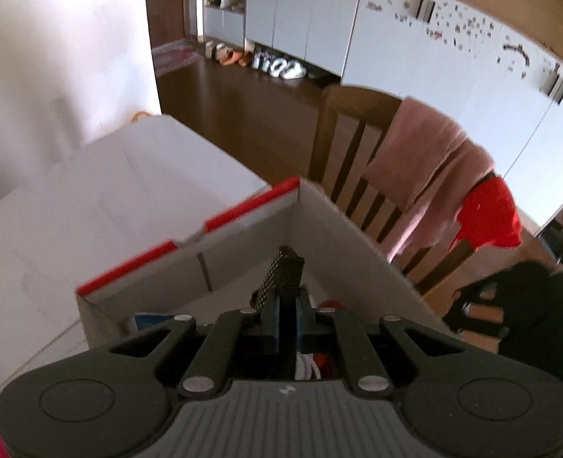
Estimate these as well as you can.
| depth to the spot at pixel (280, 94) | 199 centimeters. |
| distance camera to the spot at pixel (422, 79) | 144 centimeters. |
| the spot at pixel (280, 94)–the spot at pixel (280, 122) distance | 36 centimeters. |
